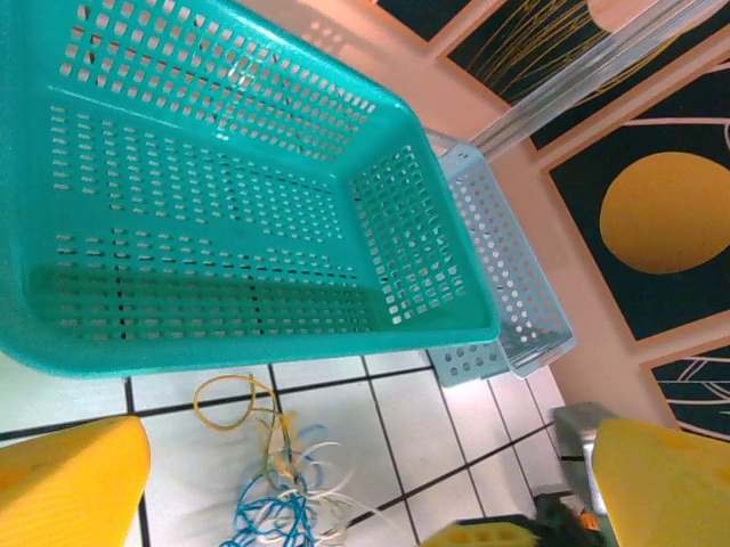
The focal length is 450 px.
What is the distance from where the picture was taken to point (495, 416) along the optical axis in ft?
1.68

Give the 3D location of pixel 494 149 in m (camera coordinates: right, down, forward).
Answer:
(0.240, -0.230, 0.820)

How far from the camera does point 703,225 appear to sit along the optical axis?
0.62 meters

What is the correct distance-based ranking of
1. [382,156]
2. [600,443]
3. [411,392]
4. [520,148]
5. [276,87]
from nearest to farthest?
[600,443]
[276,87]
[411,392]
[382,156]
[520,148]

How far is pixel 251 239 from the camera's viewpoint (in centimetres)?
37.1

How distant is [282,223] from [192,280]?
0.372 ft

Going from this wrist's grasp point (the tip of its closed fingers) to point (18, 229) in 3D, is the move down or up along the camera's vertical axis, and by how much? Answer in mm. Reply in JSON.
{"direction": "up", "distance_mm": 51}

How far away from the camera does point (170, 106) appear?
0.35 meters

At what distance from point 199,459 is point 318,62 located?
311 millimetres

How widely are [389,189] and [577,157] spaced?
0.44m

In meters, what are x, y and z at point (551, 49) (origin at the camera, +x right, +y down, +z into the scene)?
(0.283, -0.340, 0.671)

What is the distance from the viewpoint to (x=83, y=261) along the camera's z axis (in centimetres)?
26.9

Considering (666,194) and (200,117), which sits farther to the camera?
(666,194)

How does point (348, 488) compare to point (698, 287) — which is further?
point (698, 287)

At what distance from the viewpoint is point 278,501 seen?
0.953ft

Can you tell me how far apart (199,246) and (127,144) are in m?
0.09

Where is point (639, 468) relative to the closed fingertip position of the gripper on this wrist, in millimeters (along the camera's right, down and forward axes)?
(48, 0, -14)

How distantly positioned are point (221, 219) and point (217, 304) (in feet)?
0.25

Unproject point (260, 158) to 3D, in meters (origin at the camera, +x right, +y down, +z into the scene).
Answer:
(-0.095, -0.109, 0.421)

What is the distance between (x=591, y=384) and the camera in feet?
2.29

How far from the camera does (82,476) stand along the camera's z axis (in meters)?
0.07

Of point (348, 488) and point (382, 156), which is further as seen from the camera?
point (382, 156)

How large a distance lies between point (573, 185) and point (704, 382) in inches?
13.52

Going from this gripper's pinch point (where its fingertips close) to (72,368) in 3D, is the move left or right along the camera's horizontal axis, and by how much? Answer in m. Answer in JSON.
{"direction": "left", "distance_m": 0.098}

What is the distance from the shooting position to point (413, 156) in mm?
452

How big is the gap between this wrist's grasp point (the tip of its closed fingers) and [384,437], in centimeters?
30.5

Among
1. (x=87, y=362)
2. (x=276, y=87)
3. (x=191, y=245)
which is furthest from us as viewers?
(x=276, y=87)
